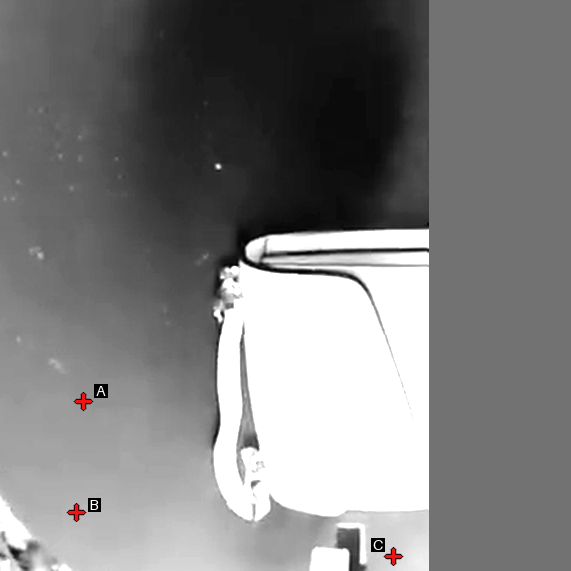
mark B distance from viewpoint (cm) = 37.7
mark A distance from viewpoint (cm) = 27.9
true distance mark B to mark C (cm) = 44.8
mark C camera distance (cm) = 38.0
